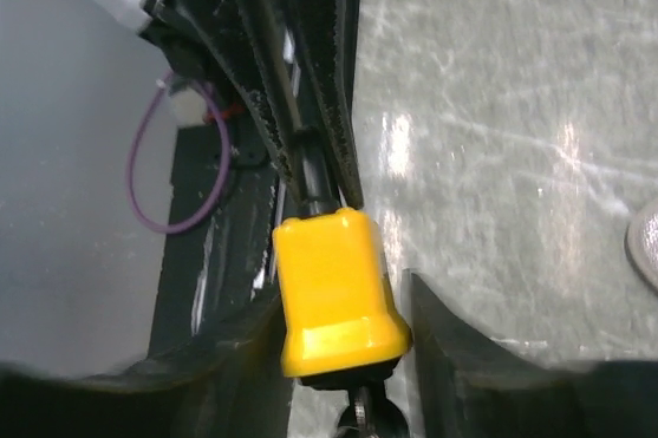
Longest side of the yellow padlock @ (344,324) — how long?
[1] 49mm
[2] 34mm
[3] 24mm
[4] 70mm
2
